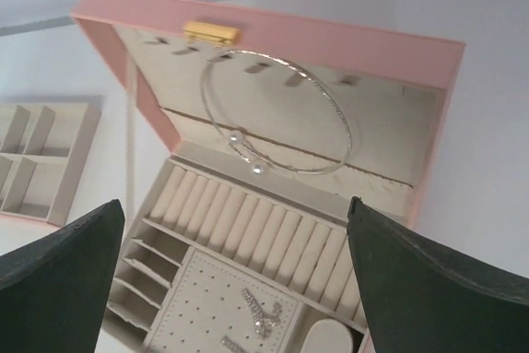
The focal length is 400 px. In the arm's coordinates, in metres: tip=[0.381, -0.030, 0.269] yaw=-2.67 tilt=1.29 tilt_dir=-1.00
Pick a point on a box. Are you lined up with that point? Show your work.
Box: pixel (230, 219)
Going straight down, the gripper lands at: (318, 269)
Offset right in the image: about -0.074 m
Offset up in the image: about 0.047 m
Image right, in the arm's axes = (cos(yaw), sin(yaw)) = (cos(-2.67), sin(-2.67)) = (-0.891, -0.454)
Image up, in the arm's axes = (-sin(yaw), cos(yaw)) = (0.454, -0.891)
Move = offset right * image right + offset up * image up = -0.074 * (-0.891, -0.454) + 0.047 * (0.454, -0.891) = (0.087, -0.008) m
Goal = tip + move = (0.381, -0.030) + (0.087, -0.008) = (0.468, -0.038) m
Length of the move = sqrt(0.087^2 + (-0.008)^2) = 0.087 m
Lined up (within 0.02 m)? 0.087 >= 0.02, so no
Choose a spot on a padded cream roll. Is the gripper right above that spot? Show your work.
Padded cream roll: pixel (176, 175)
Going straight down, the gripper lands at: (318, 269)
Offset right in the image: about -0.130 m
Offset up in the image: about 0.095 m
Image right, in the arm's axes = (cos(yaw), sin(yaw)) = (cos(-2.67), sin(-2.67)) = (-0.891, -0.454)
Image up, in the arm's axes = (-sin(yaw), cos(yaw)) = (0.454, -0.891)
Move = offset right * image right + offset up * image up = -0.130 * (-0.891, -0.454) + 0.095 * (0.454, -0.891) = (0.159, -0.026) m
Goal = tip + move = (0.381, -0.030) + (0.159, -0.026) = (0.540, -0.056) m
Length of the move = sqrt(0.159^2 + (-0.026)^2) = 0.161 m
Lined up (within 0.02 m)? 0.161 >= 0.02, so no
